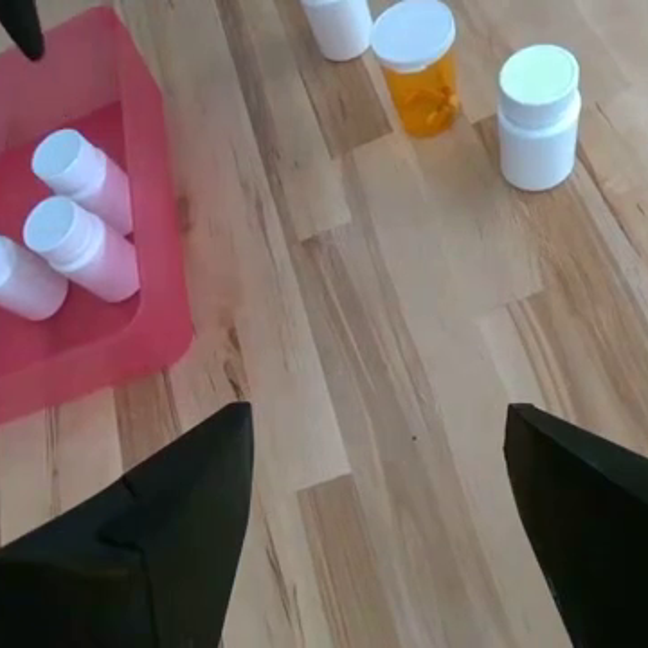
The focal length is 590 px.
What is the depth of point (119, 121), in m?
0.448
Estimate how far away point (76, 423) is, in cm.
36.3
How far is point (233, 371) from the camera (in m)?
0.344
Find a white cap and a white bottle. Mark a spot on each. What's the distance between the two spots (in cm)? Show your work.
White cap: pixel (413, 38), depth ≈ 30.7 cm
White bottle: pixel (4, 276), depth ≈ 35.0 cm
Difference in the image plane ≈ 27.0 cm
Depth difference = 35.0 − 30.7 = 4.3 cm
Distance = √(difference in the image plane² + depth difference²) = √(27.0² + 4.3²) = 27.3 cm
